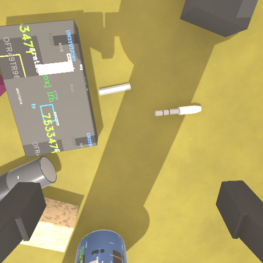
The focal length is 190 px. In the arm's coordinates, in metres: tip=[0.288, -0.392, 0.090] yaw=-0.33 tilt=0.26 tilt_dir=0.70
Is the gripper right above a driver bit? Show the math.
Driver bit: at (114, 89)
Where the gripper would land: (113, 122)
Offset right in the picture ≈ 0.001 m
Offset up in the picture ≈ 0.040 m
Picture right, in the arm's axes = (cos(yaw), sin(yaw)) = (cos(-0.33), sin(-0.33)) = (0.946, -0.324)
Picture up, in the arm's axes = (-sin(yaw), cos(yaw)) = (0.324, 0.946)
Move = offset right · picture right + offset up · picture up = 0.001 · (0.946, -0.324) + 0.040 · (0.324, 0.946) = (0.014, 0.038) m
Target = tip + move = (0.288, -0.392) + (0.014, 0.038) = (0.302, -0.354) m
Length of the move = √(0.014² + 0.038²) = 0.040 m
Lined up (within 0.02 m)? 0.040 ≥ 0.02, so no
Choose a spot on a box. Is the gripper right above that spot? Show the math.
Box: at (46, 85)
Where the gripper would land: (113, 122)
Offset right in the picture ≈ -0.064 m
Offset up in the picture ≈ 0.044 m
Picture right, in the arm's axes = (cos(yaw), sin(yaw)) = (cos(-0.33), sin(-0.33)) = (0.946, -0.324)
Picture up, in the arm's axes = (-sin(yaw), cos(yaw)) = (0.324, 0.946)
Move = offset right · picture right + offset up · picture up = -0.064 · (0.946, -0.324) + 0.044 · (0.324, 0.946) = (-0.046, 0.062) m
Target = tip + move = (0.288, -0.392) + (-0.046, 0.062) = (0.242, -0.330) m
Length of the move = √((-0.046)² + 0.062²) = 0.077 m
Lined up (within 0.02 m)? 0.077 ≥ 0.02, so no
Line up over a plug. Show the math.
Plug: at (179, 110)
Where the gripper would land: (113, 122)
Offset right in the picture ≈ 0.079 m
Offset up in the picture ≈ 0.013 m
Picture right, in the arm's axes = (cos(yaw), sin(yaw)) = (cos(-0.33), sin(-0.33)) = (0.946, -0.324)
Picture up, in the arm's axes = (-sin(yaw), cos(yaw)) = (0.324, 0.946)
Move = offset right · picture right + offset up · picture up = 0.079 · (0.946, -0.324) + 0.013 · (0.324, 0.946) = (0.079, -0.013) m
Target = tip + move = (0.288, -0.392) + (0.079, -0.013) = (0.367, -0.405) m
Length of the move = √(0.079² + (-0.013)²) = 0.080 m
Lined up before the move (within 0.02 m)? 0.080 ≥ 0.02, so no
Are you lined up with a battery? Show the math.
Battery: at (22, 173)
Where the gripper would land: (113, 122)
Offset right in the picture ≈ -0.097 m
Offset up in the picture ≈ -0.045 m
Picture right, in the arm's axes = (cos(yaw), sin(yaw)) = (cos(-0.33), sin(-0.33)) = (0.946, -0.324)
Picture up, in the arm's axes = (-sin(yaw), cos(yaw)) = (0.324, 0.946)
Move = offset right · picture right + offset up · picture up = -0.097 · (0.946, -0.324) + (-0.045) · (0.324, 0.946) = (-0.106, -0.011) m
Target = tip + move = (0.288, -0.392) + (-0.106, -0.011) = (0.182, -0.403) m
Length of the move = √((-0.106)² + (-0.011)²) = 0.107 m
Lined up (within 0.02 m)? 0.107 ≥ 0.02, so no
